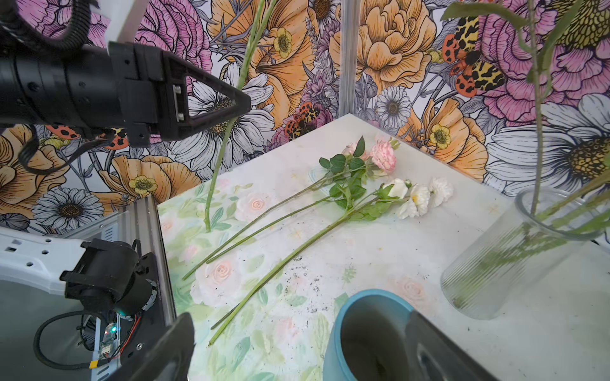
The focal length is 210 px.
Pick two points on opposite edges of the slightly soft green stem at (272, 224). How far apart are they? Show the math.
Real span ≈ 29.4 cm
Opposite edges: (207, 260), (323, 198)
Apparent span = sqrt((323 - 207)^2 + (260 - 198)^2) = 132 px
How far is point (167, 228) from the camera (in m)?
0.54
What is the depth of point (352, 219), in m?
0.49
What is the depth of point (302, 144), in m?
0.70
